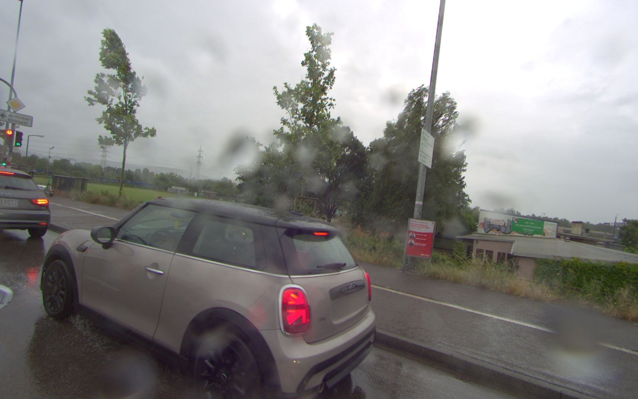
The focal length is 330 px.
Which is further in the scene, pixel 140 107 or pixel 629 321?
pixel 140 107

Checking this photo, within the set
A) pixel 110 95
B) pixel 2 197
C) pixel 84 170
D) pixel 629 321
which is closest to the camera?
pixel 629 321

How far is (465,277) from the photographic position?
750 cm

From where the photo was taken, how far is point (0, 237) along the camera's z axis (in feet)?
20.7

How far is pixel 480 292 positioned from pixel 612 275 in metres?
12.7

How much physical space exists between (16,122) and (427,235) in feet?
74.6

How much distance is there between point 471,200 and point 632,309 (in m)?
49.0

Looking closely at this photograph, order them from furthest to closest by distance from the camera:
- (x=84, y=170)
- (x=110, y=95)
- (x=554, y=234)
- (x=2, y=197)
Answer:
(x=554, y=234) > (x=84, y=170) > (x=110, y=95) > (x=2, y=197)

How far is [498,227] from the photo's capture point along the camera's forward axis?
50496 mm

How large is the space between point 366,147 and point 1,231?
36.7m

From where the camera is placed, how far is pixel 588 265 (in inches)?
600

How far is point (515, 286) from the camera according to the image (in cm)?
699

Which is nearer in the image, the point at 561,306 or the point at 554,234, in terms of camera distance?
the point at 561,306

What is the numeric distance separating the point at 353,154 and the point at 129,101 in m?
26.1

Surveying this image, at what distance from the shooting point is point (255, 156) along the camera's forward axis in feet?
147

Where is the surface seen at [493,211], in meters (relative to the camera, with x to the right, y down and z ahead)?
(32.28, 0.50, 61.13)

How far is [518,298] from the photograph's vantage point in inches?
261

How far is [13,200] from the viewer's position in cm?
657

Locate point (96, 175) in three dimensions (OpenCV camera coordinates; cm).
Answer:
(-1430, -205, 2092)

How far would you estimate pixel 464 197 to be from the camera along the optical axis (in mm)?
50467

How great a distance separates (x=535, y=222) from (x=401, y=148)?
2884 cm

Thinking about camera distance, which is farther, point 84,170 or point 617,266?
point 84,170

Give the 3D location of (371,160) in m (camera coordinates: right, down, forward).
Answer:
(6.03, -5.44, 38.89)
